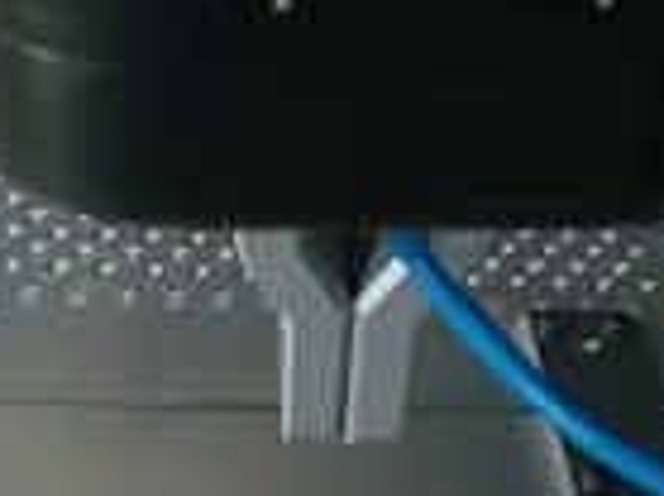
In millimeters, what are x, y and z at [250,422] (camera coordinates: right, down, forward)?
(-32, 68, 560)

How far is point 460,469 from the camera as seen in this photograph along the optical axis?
1.849 ft

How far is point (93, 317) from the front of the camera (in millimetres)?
583

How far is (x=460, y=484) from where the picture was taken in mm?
559

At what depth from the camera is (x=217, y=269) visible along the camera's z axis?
2.019 feet

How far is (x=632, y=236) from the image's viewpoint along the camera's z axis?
0.677 m

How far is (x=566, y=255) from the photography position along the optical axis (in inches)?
26.01

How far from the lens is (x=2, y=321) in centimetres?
57.2

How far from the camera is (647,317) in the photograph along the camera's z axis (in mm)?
642

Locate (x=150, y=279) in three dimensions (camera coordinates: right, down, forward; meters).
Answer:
(-0.076, 0.013, 0.603)

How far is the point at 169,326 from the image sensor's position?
587 mm
